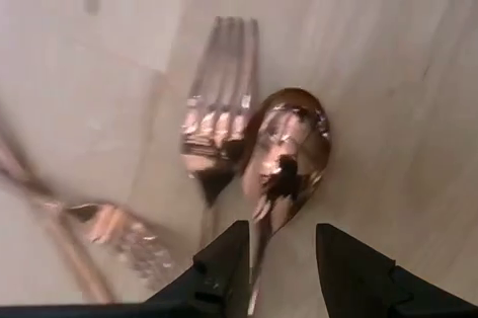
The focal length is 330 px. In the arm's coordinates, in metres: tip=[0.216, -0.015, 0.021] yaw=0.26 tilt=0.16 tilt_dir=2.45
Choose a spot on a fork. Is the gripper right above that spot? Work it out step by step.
Fork: pixel (222, 111)
Where the gripper would land: (285, 215)
Gap right in the picture ~ -0.028 m
Gap up in the picture ~ 0.043 m
Picture right, in the arm's axes = (cos(yaw), sin(yaw)) = (cos(0.26), sin(0.26)) = (0.966, 0.257)
Picture up, in the arm's axes = (-sin(yaw), cos(yaw)) = (-0.257, 0.966)
Move = gap right * picture right + gap up * picture up = -0.028 * (0.966, 0.257) + 0.043 * (-0.257, 0.966) = (-0.038, 0.034) m
Target = tip + move = (0.216, -0.015) + (-0.038, 0.034) = (0.178, 0.019) m
Distance to move = sqrt((-0.038)**2 + 0.034**2) = 0.051 m
Lined up (within 0.02 m)? 0.051 >= 0.02, so no
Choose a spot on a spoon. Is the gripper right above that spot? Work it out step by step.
Spoon: pixel (285, 152)
Where the gripper would land: (285, 215)
Gap right in the picture ~ -0.001 m
Gap up in the picture ~ 0.027 m
Picture right, in the arm's axes = (cos(yaw), sin(yaw)) = (cos(0.26), sin(0.26)) = (0.966, 0.257)
Picture up, in the arm's axes = (-sin(yaw), cos(yaw)) = (-0.257, 0.966)
Move = gap right * picture right + gap up * picture up = -0.001 * (0.966, 0.257) + 0.027 * (-0.257, 0.966) = (-0.008, 0.026) m
Target = tip + move = (0.216, -0.015) + (-0.008, 0.026) = (0.208, 0.011) m
Distance to move = sqrt((-0.008)**2 + 0.026**2) = 0.027 m
Lined up (within 0.02 m)? 0.027 >= 0.02, so no
